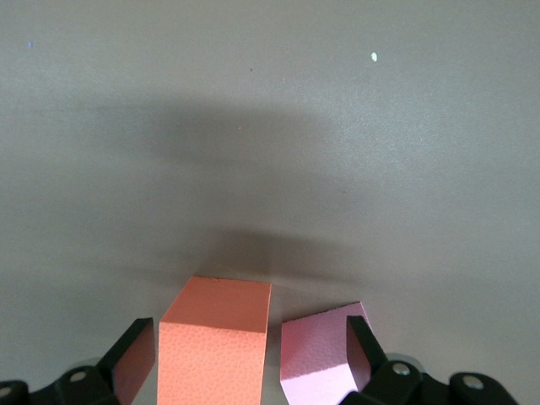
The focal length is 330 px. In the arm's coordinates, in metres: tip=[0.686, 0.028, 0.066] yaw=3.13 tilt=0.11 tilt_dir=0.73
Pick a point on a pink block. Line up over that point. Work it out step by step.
Pink block: at (321, 354)
Where the gripper would land: (263, 272)
Offset right in the picture ≈ 0.037 m
Offset up in the picture ≈ -0.037 m
Picture right, in the arm's axes = (cos(yaw), sin(yaw)) = (cos(3.13), sin(3.13)) = (-1.000, 0.012)
Picture up, in the arm's axes = (-sin(yaw), cos(yaw)) = (-0.012, -1.000)
Move = offset right × picture right + offset up × picture up = 0.037 × (-1.000, 0.012) + (-0.037) × (-0.012, -1.000) = (-0.037, 0.037) m
Target = tip + move = (0.686, 0.028) + (-0.037, 0.037) = (0.649, 0.065) m
Distance to move = √((-0.037)² + 0.037²) = 0.052 m
Lined up already (within 0.02 m)? 0.052 ≥ 0.02, so no
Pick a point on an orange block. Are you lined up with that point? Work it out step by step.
Orange block: at (215, 342)
Where the gripper would land: (263, 272)
Offset right in the picture ≈ -0.021 m
Offset up in the picture ≈ -0.017 m
Picture right, in the arm's axes = (cos(yaw), sin(yaw)) = (cos(3.13), sin(3.13)) = (-1.000, 0.012)
Picture up, in the arm's axes = (-sin(yaw), cos(yaw)) = (-0.012, -1.000)
Move = offset right × picture right + offset up × picture up = -0.021 × (-1.000, 0.012) + (-0.017) × (-0.012, -1.000) = (0.021, 0.017) m
Target = tip + move = (0.686, 0.028) + (0.021, 0.017) = (0.707, 0.045) m
Distance to move = √(0.021² + 0.017²) = 0.027 m
Lined up (within 0.02 m)? 0.027 ≥ 0.02, so no
